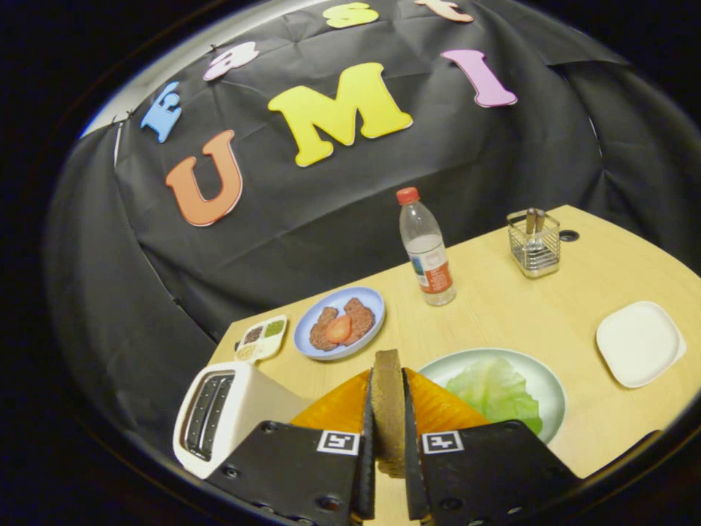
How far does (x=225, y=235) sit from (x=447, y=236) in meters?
0.733

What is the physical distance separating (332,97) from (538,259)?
73.0 centimetres

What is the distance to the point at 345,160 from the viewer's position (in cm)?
62.7

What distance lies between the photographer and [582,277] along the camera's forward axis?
269mm

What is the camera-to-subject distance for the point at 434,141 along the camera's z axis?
1.877 feet

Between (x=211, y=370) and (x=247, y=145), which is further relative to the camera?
(x=247, y=145)

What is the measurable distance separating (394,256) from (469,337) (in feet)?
1.507

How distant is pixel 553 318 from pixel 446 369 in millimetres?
189

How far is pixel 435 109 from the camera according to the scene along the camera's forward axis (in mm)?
522

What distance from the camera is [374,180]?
0.644 metres

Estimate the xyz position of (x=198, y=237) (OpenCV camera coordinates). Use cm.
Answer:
(-55.5, -10.3, 71.0)

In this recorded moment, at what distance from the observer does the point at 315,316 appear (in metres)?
0.522

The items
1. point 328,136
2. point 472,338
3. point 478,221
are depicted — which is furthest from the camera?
point 478,221

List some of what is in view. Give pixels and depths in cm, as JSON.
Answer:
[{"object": "leafy greens", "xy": [495, 391], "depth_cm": 18.2}, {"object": "bread slice", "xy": [388, 409], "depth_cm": 8.9}]

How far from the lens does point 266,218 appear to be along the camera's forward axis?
699 mm

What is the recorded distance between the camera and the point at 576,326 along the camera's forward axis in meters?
0.202

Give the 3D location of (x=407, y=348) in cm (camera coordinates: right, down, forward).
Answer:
(8.6, 15.6, 34.4)
